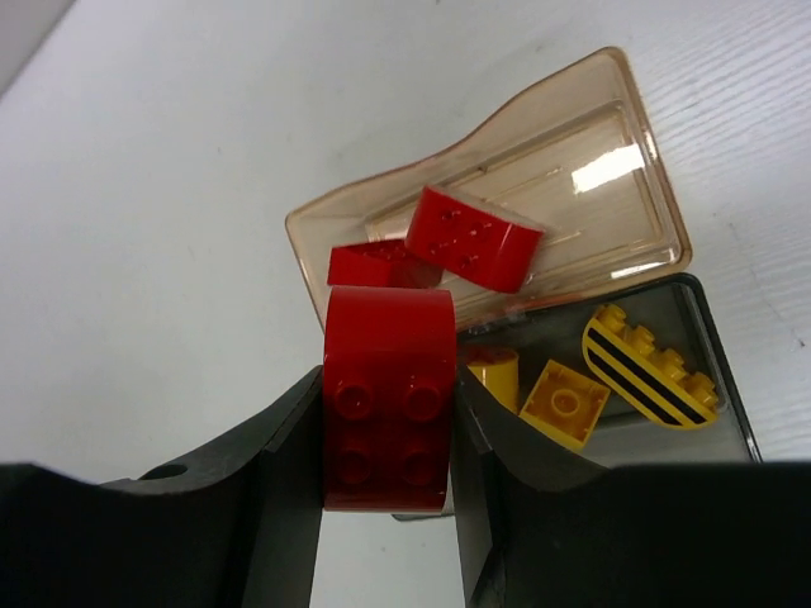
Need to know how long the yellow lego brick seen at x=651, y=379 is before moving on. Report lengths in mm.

62 millimetres

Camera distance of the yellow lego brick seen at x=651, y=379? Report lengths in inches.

8 inches

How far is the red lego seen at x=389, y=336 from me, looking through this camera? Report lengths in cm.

12 centimetres

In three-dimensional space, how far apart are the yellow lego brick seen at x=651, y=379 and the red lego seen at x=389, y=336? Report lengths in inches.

6 inches

